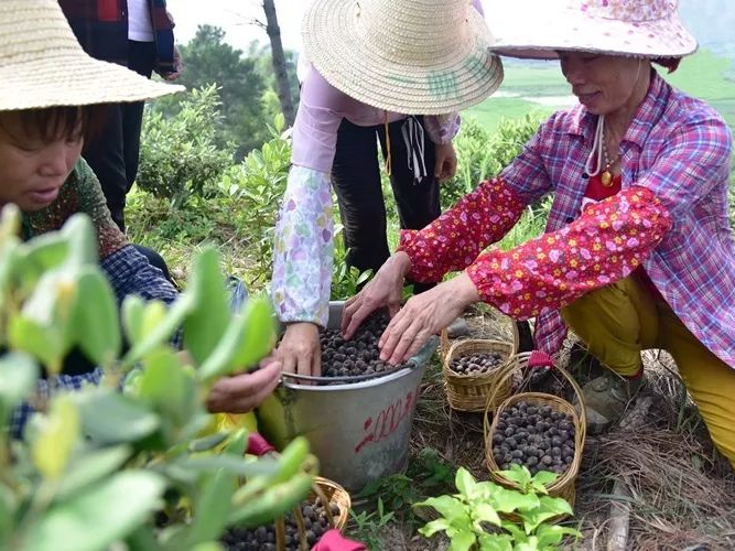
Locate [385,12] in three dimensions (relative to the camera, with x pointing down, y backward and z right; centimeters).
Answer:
(-62, -180, 4)

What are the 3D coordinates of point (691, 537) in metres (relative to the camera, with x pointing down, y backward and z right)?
(0.60, -1.75, 0.74)

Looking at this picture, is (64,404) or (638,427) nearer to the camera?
(64,404)

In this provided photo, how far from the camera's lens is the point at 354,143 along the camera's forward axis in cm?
234

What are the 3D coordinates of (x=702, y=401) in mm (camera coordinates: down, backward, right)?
(329, -1998, 873)

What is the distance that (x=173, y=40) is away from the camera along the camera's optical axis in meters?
2.48

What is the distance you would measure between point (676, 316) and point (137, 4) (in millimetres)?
1851

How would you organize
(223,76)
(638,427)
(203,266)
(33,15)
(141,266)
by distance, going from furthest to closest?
(223,76) > (638,427) > (141,266) > (33,15) > (203,266)

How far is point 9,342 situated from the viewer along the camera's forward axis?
0.49 meters

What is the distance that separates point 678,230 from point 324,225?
86 centimetres

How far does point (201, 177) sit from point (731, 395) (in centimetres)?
277

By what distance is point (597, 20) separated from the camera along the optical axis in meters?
1.72

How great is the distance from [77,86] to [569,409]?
140cm

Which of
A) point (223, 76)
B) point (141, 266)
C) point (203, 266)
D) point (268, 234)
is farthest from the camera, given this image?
point (223, 76)

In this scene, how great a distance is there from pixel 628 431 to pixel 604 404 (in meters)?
0.09

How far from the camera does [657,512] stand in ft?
6.10

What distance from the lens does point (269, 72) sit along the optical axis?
9773 mm

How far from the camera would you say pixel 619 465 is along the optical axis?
198 centimetres

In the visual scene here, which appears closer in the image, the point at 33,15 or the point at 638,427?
the point at 33,15

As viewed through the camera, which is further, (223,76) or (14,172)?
(223,76)

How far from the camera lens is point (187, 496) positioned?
1.99 ft

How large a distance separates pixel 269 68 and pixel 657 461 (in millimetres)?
8654

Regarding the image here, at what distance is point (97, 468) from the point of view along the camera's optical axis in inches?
16.6
